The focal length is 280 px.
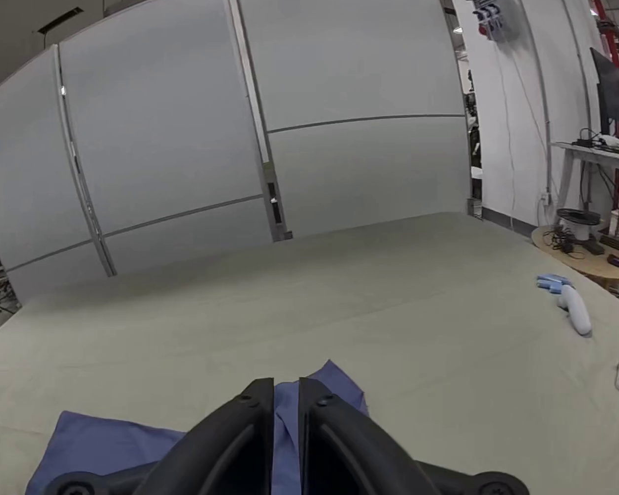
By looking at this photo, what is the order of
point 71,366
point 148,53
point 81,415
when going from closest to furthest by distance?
point 81,415 < point 71,366 < point 148,53

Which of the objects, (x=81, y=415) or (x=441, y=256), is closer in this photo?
(x=81, y=415)

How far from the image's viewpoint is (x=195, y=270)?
926 mm

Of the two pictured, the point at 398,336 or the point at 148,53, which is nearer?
the point at 398,336

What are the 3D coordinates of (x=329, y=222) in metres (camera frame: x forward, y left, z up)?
(1.492, -0.107, 0.130)

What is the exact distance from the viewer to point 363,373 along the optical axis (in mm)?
408

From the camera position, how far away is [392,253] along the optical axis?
80.9 cm

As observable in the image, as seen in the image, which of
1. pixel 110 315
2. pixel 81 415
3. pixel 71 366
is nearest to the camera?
pixel 81 415

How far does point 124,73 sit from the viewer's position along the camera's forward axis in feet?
3.45

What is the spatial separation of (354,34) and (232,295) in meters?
1.40

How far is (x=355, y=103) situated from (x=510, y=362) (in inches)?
51.90

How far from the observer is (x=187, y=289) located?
780mm

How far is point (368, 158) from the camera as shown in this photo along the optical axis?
141.7 cm

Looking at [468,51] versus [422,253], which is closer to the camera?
[422,253]

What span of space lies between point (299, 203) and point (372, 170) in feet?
1.39

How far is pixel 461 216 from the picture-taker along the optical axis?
1.07 m

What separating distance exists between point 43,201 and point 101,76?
2.598ft

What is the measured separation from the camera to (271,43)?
3.758ft

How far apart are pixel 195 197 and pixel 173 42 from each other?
82.8cm

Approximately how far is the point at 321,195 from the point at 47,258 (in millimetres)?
1719

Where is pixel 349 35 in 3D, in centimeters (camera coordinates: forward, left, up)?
(118.9, -22.7, 109.2)

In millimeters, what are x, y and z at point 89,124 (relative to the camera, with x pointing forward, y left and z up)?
(1093, 1131, 677)

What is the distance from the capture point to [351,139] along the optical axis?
1.37 m
